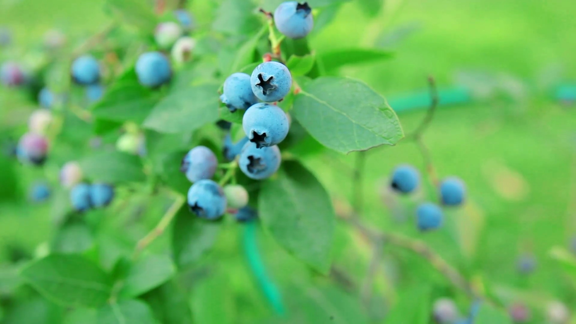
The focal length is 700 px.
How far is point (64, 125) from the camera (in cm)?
33.6
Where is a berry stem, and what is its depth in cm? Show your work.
Pixel: (159, 226)
Edge pixels: (132, 259), (184, 196)
Size in pixels = √((184 - 132)² + (259 - 196)²) = 82 px
Physical size ≈ 3.3 cm
Distance from the camera = focal length · physical size / size in pixels = 700 · 3.3 / 82 = 28.2 cm
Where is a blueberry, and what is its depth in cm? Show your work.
Pixel: (265, 124)
Edge pixels: (244, 116), (287, 133)
Size in pixels = √((287 - 244)² + (133 - 116)²) = 46 px
Physical size ≈ 1.4 cm
Distance from the camera = focal length · physical size / size in pixels = 700 · 1.4 / 46 = 21.3 cm
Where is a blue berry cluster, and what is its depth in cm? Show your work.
Pixel: (428, 209)
Edge pixels: (391, 175), (459, 205)
Size in pixels = √((459 - 391)² + (205 - 175)²) = 74 px
Physical size ≈ 3.4 cm
Distance from the camera = focal length · physical size / size in pixels = 700 · 3.4 / 74 = 32.2 cm
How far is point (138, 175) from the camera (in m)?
0.292
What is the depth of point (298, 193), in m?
0.248
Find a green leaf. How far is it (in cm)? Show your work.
Pixel: (299, 215)
Edge pixels: (282, 163), (324, 272)
Size in pixels = √((324 - 282)² + (272 - 163)²) = 117 px
Physical size ≈ 4.1 cm
Distance from the camera = focal length · physical size / size in pixels = 700 · 4.1 / 117 = 24.5 cm
